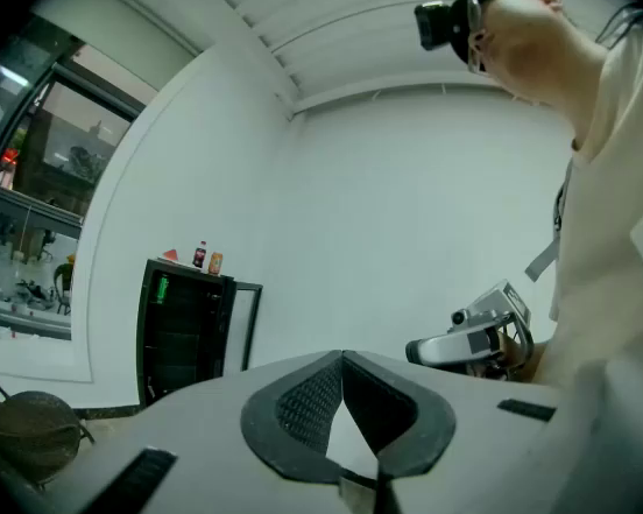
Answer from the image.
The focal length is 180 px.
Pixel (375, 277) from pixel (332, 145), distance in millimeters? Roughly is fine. Roughly 1101 millimetres
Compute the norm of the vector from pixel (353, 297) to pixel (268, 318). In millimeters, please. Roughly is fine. Roughly 577 millimetres
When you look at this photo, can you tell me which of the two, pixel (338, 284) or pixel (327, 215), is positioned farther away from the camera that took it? Pixel (327, 215)
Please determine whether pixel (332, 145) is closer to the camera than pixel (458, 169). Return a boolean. False
